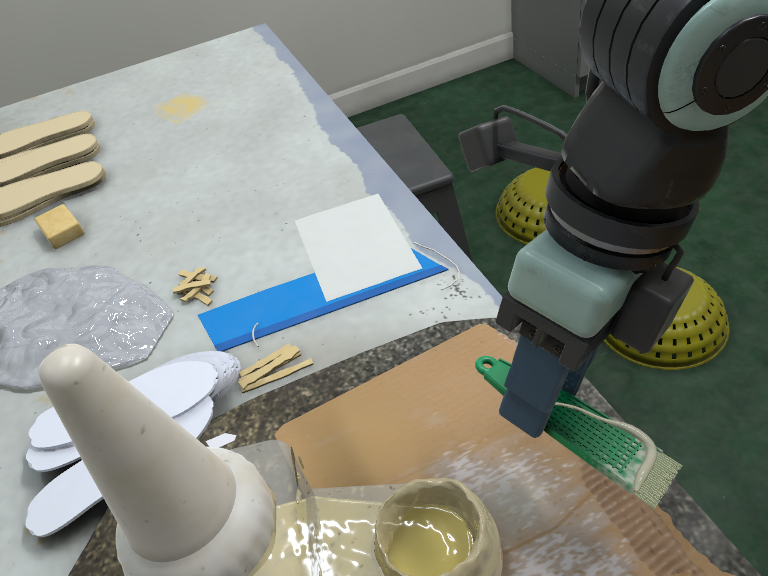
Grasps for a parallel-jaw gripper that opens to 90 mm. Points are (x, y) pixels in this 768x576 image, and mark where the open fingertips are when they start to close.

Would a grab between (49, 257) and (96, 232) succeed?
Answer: No

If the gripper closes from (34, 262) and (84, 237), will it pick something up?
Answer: No

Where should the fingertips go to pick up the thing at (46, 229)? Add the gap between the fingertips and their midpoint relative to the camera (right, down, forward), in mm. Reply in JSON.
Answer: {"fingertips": [[38, 242], [84, 218]], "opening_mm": 61, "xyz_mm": [-403, -72, 815]}

